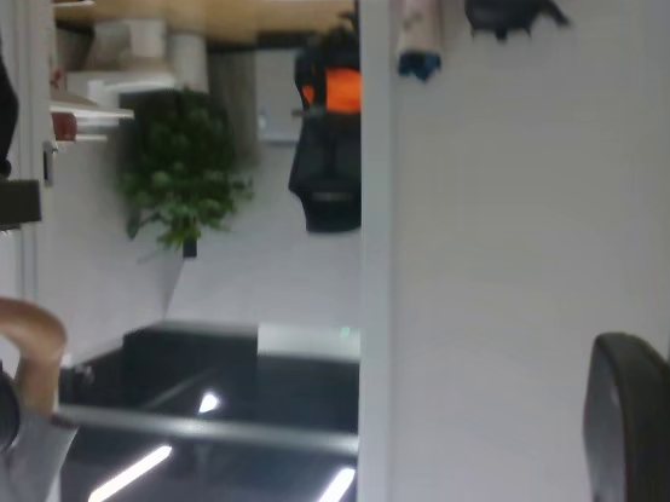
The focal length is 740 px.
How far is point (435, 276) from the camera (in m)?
1.623
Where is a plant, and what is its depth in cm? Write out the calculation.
Pixel: (182, 184)
Endpoints: (122, 178), (235, 159)
Apparent span = sqrt((235 - 122)^2 + (178 - 159)^2) = 115 px
True span ≈ 75.0 cm
Depth = focal length * true span / apparent span = 740 * 75.0 / 115 = 482.6 cm
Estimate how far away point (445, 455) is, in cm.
167.7
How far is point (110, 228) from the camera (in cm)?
482.7
